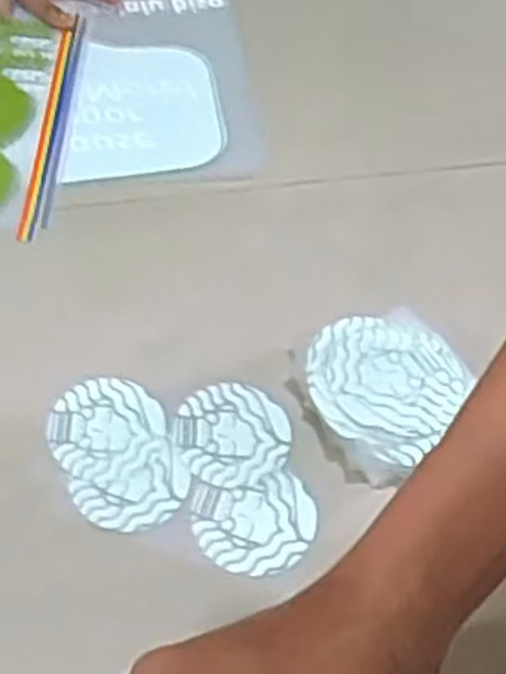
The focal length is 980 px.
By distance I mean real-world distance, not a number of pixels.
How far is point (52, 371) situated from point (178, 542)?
0.433ft

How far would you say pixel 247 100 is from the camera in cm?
73.4

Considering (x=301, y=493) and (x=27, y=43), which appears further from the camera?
(x=27, y=43)

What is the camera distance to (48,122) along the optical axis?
697mm

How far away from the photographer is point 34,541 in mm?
522

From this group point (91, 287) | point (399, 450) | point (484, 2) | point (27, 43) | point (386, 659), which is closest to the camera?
point (386, 659)

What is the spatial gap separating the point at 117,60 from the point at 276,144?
142 millimetres

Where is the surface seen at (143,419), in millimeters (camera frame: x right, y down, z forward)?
(-64, 48, 569)

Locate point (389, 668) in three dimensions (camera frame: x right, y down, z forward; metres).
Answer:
(0.045, 0.110, 0.329)

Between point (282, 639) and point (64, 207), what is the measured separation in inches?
15.76

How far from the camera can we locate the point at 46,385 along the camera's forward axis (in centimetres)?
57.7

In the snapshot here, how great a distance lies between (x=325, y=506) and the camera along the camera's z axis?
0.55 metres

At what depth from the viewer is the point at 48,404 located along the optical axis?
57.2cm

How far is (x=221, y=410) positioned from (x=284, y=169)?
0.21m

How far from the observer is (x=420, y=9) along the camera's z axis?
85.9cm

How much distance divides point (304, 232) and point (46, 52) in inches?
9.88

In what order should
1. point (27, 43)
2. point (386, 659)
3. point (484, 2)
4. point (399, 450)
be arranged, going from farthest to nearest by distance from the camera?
1. point (484, 2)
2. point (27, 43)
3. point (399, 450)
4. point (386, 659)

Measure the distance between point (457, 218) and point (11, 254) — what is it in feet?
0.99

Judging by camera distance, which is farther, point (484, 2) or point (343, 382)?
point (484, 2)

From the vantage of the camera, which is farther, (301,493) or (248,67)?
(248,67)

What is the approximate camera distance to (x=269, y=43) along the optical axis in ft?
2.54

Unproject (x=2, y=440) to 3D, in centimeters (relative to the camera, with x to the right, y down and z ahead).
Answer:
(-14.4, 5.9, 55.4)

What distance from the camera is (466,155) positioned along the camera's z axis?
2.408 ft
